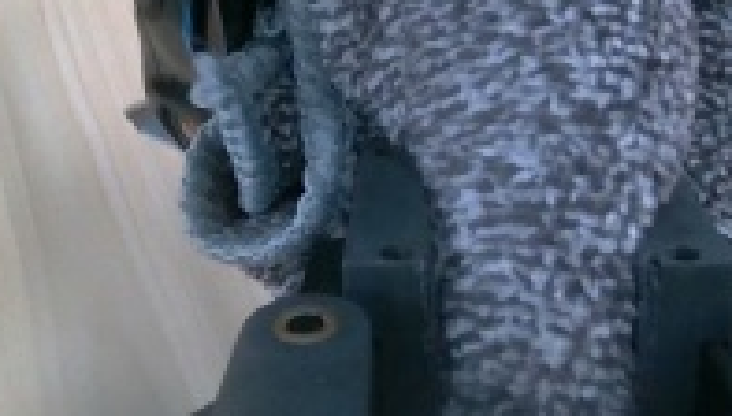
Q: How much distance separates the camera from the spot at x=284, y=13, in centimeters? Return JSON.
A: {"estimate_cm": 8.7}
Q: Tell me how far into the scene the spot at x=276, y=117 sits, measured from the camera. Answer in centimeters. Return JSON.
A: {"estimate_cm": 9.5}
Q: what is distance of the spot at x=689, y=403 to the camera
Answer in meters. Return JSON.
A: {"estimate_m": 0.075}
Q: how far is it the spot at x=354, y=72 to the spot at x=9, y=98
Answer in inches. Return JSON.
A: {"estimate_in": 7.7}
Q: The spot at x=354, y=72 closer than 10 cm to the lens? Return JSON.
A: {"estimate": true}
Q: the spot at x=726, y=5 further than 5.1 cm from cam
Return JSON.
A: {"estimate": true}
